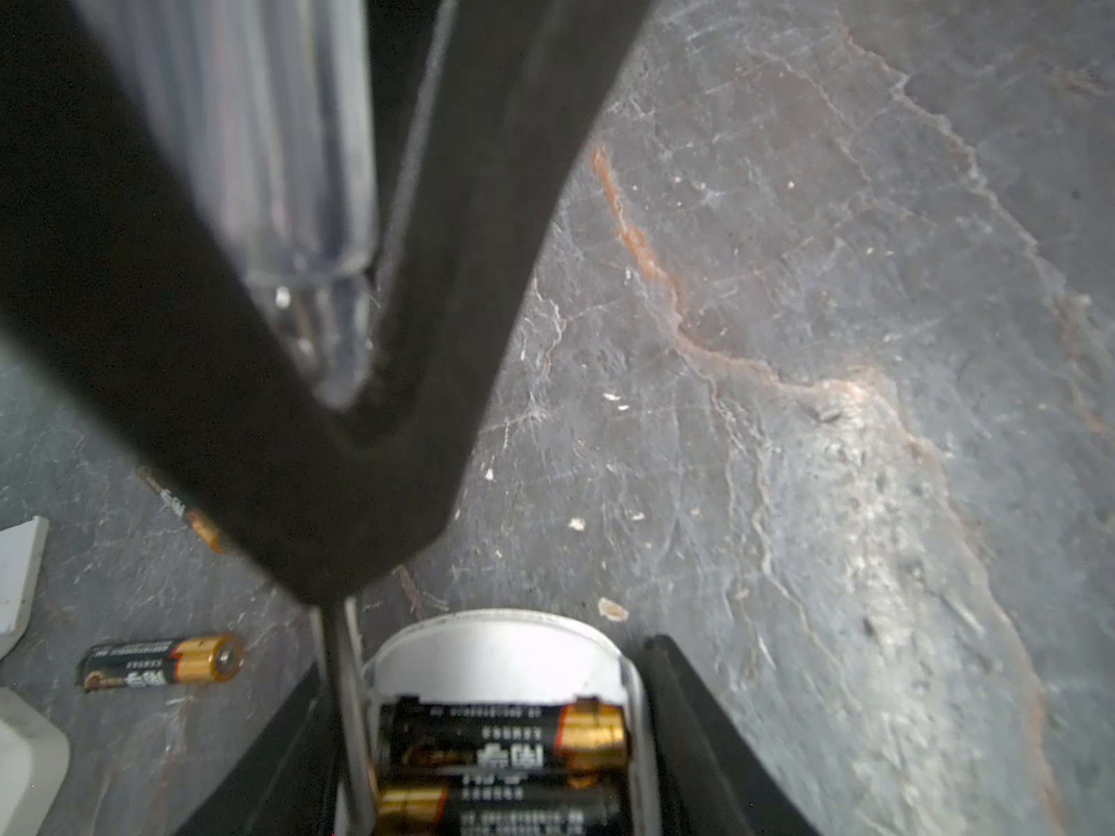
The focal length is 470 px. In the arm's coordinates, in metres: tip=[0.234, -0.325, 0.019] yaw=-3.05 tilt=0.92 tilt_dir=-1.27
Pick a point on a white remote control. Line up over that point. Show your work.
White remote control: at (498, 652)
Where the gripper would land: (495, 674)
Offset right in the image ~ 0.002 m
Offset up in the image ~ 0.004 m
Image right, in the arm's axes = (cos(yaw), sin(yaw)) = (cos(-3.05), sin(-3.05)) = (-0.996, -0.091)
Image up, in the arm's axes = (-sin(yaw), cos(yaw)) = (0.091, -0.996)
Move = offset right * image right + offset up * image up = 0.002 * (-0.996, -0.091) + 0.004 * (0.091, -0.996) = (-0.002, -0.004) m
Target = tip + move = (0.234, -0.325) + (-0.002, -0.004) = (0.232, -0.329) m
Length of the move = sqrt((-0.002)**2 + (-0.004)**2) = 0.004 m
Lined up to begin with (within 0.02 m)? 0.004 < 0.02, so yes
